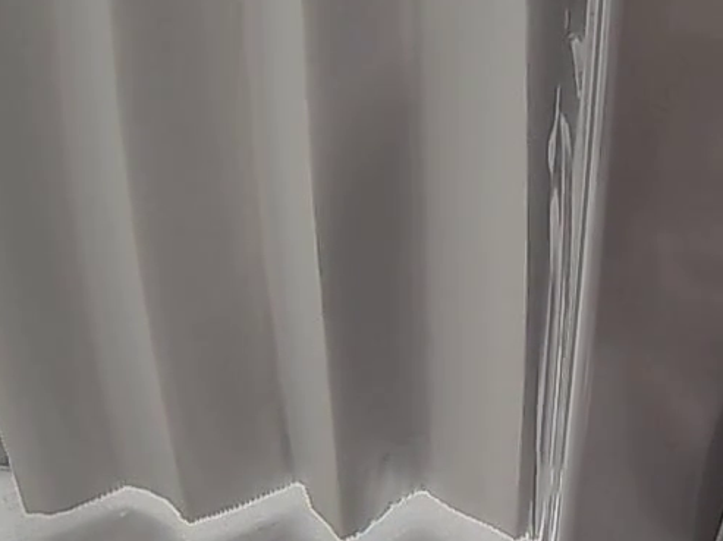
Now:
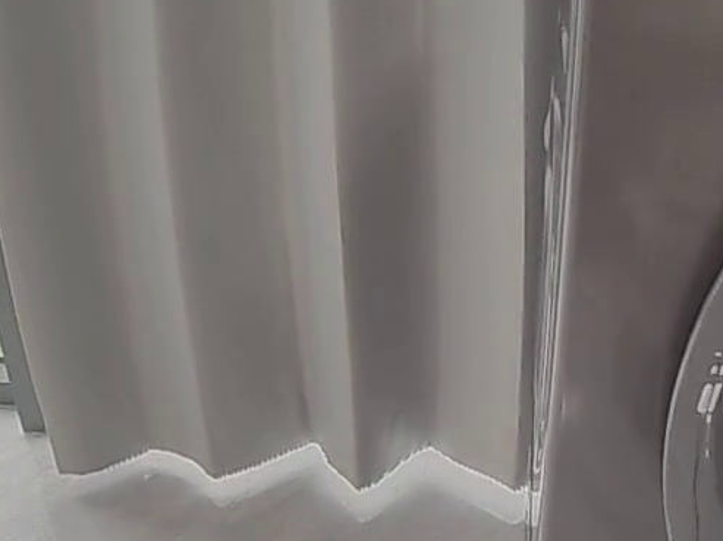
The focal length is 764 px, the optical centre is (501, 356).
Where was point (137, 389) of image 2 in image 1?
[105, 425]
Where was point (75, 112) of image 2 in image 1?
[32, 127]
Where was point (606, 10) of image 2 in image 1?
[633, 13]
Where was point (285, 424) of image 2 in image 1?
[265, 464]
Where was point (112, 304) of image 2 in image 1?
[77, 335]
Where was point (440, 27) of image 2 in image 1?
[431, 31]
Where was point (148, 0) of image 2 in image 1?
[107, 4]
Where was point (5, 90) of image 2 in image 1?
out of view
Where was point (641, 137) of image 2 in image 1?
[679, 186]
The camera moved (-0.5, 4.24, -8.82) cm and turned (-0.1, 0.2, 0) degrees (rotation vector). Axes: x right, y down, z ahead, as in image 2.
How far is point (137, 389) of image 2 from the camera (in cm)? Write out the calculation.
Same point in image 1: (105, 425)
Lens distortion: too large to triangulate
Depth ≈ 102.2 cm
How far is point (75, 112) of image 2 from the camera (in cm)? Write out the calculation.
Same point in image 1: (32, 127)
Lens distortion: too large to triangulate
Depth ≈ 84.3 cm
